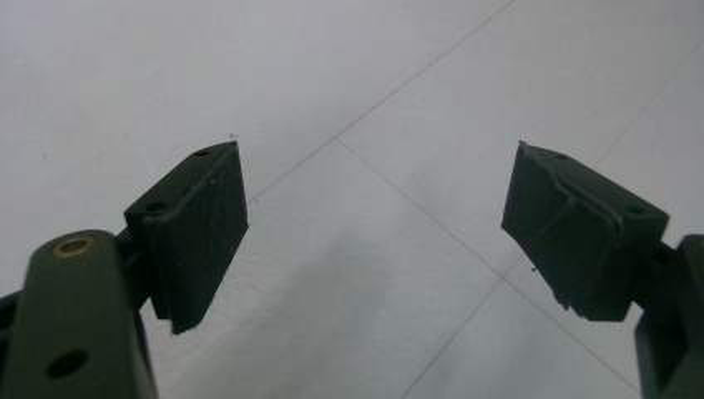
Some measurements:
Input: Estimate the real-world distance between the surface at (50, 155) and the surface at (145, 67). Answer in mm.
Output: 65 mm
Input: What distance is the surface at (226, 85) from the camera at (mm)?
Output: 186 mm
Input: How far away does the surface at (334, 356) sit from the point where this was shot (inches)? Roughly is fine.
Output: 5 in
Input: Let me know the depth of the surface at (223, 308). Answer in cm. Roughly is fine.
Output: 13 cm
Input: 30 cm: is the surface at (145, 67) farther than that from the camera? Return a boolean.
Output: false
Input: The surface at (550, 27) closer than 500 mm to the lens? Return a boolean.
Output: true
